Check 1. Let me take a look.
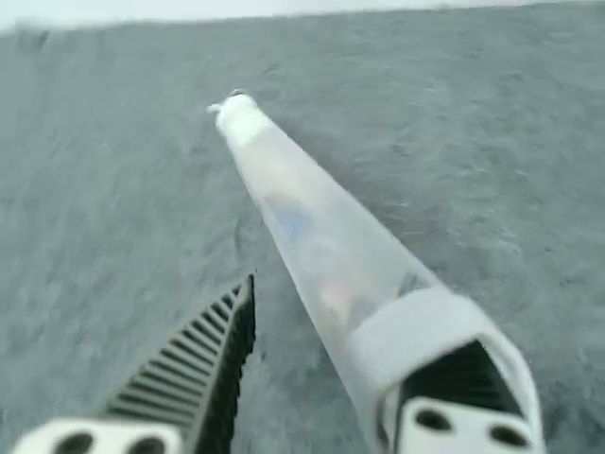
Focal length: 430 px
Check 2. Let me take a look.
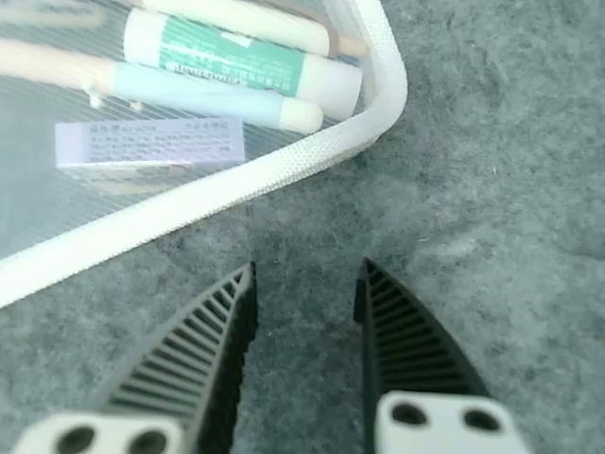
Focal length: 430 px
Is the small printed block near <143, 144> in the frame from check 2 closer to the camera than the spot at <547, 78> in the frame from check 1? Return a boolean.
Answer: true
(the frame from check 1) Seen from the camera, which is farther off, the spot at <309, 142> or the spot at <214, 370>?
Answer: the spot at <309, 142>
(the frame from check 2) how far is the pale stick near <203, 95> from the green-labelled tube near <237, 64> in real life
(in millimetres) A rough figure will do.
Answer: 17 mm
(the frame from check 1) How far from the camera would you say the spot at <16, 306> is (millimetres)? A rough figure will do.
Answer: 282 mm
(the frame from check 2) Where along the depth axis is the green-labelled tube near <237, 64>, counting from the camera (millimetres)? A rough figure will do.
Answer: 160 mm
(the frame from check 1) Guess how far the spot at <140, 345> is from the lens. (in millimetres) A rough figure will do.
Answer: 268 mm
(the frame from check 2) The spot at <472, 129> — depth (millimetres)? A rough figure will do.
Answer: 168 mm
